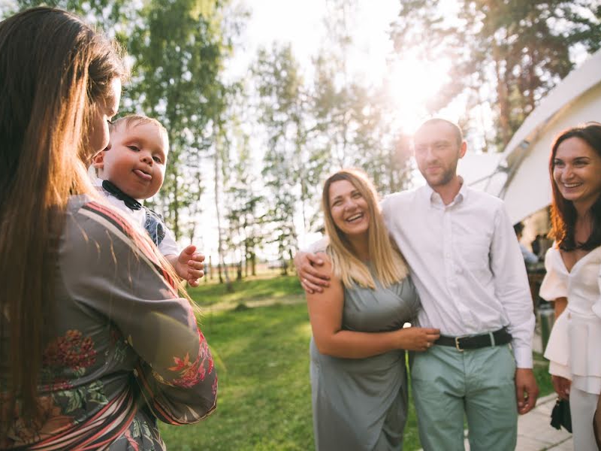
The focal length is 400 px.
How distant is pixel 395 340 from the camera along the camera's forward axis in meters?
2.25

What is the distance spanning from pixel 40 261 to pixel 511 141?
7.19 m

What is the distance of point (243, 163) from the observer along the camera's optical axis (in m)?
26.3

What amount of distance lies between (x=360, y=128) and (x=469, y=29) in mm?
7055

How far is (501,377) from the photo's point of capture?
225cm

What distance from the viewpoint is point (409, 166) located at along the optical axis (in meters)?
19.9

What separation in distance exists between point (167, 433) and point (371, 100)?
52.6ft

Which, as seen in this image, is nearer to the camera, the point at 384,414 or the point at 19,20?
the point at 19,20

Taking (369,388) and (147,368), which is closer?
(147,368)

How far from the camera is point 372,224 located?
95.8 inches

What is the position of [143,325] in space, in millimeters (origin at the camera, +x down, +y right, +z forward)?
(230, -360, 924)

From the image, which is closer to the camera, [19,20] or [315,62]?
[19,20]

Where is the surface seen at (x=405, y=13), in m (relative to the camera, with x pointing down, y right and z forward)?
(-6.91, 3.41, 13.18)

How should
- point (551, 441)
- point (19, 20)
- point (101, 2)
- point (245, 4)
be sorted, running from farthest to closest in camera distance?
point (245, 4) > point (101, 2) > point (551, 441) > point (19, 20)

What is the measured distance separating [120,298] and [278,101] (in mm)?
22096

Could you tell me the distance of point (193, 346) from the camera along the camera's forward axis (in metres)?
0.99

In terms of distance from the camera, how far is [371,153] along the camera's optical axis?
20616mm

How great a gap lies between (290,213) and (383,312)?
953 inches

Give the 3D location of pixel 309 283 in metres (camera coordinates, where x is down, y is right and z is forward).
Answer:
(0.33, 0.05, 2.32)

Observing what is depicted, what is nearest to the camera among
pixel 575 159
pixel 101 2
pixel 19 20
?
pixel 19 20

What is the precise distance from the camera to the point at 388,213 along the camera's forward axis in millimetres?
2690

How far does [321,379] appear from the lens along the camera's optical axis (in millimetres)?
2433

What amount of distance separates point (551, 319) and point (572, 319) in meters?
5.35
